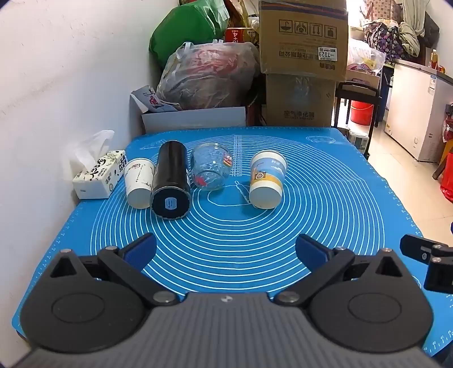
[request] I'd like to know which is nearer the camera: the tissue box at column 99, row 177 or the blue-and-yellow paper cup at column 266, row 180.
[reply] The blue-and-yellow paper cup is closer to the camera.
[request] need width of the black tumbler at column 170, row 185
Use cm.
[reply] Roughly 5.6 cm.
[request] Quick one: depth of the white paper cup at column 139, row 181? Use cm.
[reply] About 34.5 cm.
